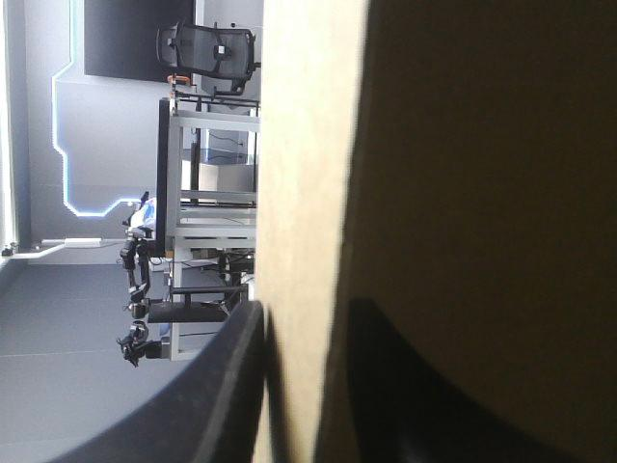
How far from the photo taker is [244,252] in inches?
121.41

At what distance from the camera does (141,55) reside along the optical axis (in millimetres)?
4173

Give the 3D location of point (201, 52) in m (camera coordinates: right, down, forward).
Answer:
(-0.749, -1.121, 3.458)

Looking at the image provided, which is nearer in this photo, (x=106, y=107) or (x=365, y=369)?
(x=365, y=369)

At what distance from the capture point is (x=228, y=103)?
3.655 metres

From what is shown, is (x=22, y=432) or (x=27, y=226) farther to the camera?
(x=27, y=226)

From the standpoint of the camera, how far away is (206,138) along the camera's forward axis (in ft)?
13.601

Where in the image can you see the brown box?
(308,145)

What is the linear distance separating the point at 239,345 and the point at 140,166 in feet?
15.074

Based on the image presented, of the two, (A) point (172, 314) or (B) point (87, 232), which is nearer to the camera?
(A) point (172, 314)

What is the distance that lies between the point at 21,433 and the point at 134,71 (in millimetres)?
2881

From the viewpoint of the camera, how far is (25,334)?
11.829 feet

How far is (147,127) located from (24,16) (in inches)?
53.64

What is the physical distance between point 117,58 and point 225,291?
100.55 inches

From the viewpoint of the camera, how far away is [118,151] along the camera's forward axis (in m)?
4.377

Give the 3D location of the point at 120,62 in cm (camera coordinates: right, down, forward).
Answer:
(-159.6, -126.6, 417.6)

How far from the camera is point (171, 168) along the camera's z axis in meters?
1.980

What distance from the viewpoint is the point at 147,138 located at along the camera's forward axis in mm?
4366
